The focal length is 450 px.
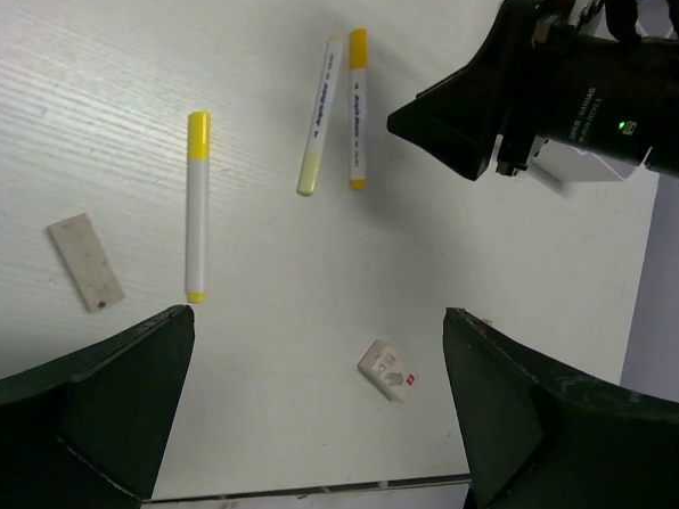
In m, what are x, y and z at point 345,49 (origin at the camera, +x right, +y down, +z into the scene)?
(0.005, -0.160, 0.351)

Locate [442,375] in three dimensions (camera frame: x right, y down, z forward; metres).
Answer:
(0.104, 0.122, 0.449)

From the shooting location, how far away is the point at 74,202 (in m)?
0.253

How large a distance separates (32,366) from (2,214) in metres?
0.086

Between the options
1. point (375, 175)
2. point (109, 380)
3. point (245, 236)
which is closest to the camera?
point (109, 380)

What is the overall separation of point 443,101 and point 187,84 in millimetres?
161

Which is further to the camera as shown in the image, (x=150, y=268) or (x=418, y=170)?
(x=418, y=170)

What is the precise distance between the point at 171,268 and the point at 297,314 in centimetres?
10.3

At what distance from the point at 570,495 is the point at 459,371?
0.060m

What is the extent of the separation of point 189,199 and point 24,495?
236mm

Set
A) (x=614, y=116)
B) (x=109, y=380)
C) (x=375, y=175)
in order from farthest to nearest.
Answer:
(x=375, y=175), (x=614, y=116), (x=109, y=380)

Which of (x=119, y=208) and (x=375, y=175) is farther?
(x=375, y=175)

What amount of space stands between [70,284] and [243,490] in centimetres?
19.6

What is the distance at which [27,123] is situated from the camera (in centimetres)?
23.7

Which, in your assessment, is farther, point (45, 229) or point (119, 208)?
point (119, 208)

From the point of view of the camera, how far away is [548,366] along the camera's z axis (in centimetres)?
9.3

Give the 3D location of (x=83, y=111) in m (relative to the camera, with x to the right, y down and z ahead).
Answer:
(-0.145, -0.082, 0.252)

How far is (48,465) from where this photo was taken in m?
0.074

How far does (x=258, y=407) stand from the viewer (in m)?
0.331

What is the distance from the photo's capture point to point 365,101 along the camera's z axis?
362mm

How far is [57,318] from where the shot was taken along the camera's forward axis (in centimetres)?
25.2

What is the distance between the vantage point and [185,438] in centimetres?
30.1

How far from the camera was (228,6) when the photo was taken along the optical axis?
0.296m
